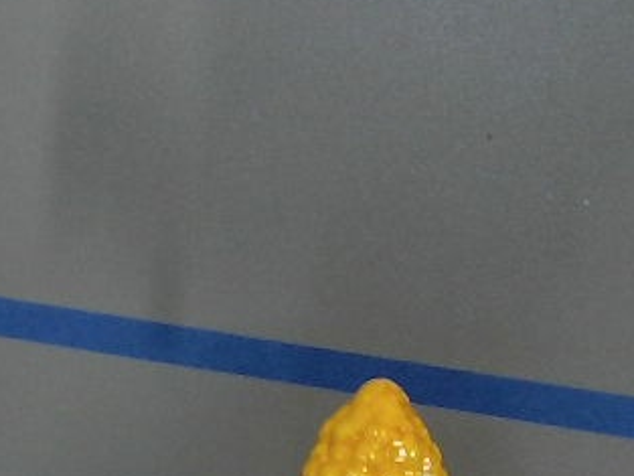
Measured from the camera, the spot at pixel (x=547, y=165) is 234 mm away.
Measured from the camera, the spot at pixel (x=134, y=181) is 241 mm away.
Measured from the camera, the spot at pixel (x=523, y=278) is 235 mm away.
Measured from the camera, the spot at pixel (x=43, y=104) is 242 mm away.
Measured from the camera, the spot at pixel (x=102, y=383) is 244 mm away.
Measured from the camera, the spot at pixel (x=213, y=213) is 240 mm away.
